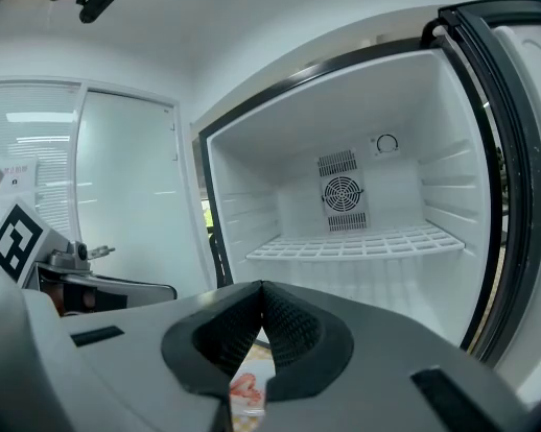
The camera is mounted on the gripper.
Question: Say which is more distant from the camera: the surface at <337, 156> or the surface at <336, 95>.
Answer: The surface at <337, 156>, I'd say.

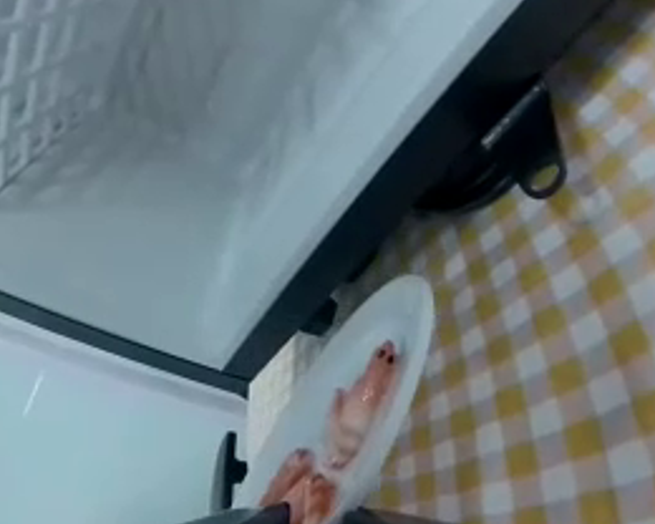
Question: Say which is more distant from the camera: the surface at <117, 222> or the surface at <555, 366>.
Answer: The surface at <117, 222>, I'd say.

